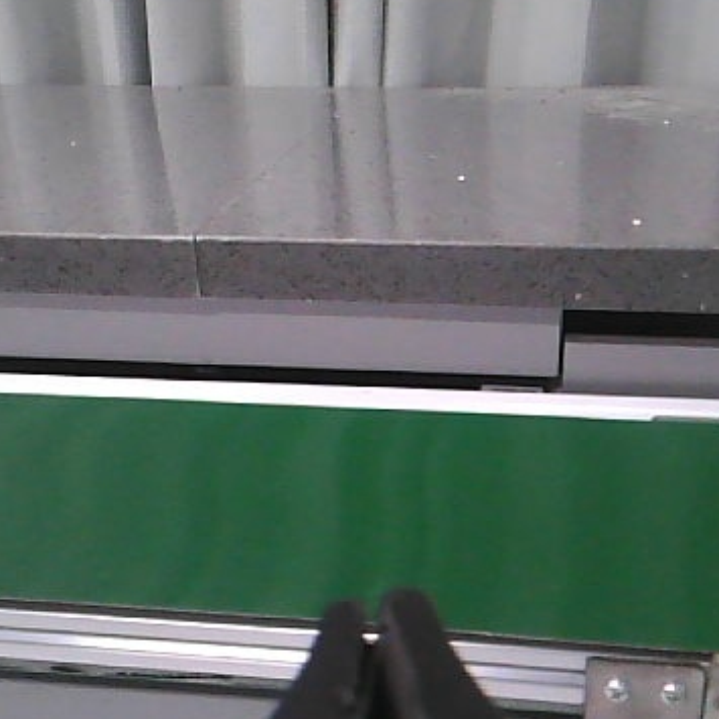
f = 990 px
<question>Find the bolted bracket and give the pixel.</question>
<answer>(647, 715)</answer>
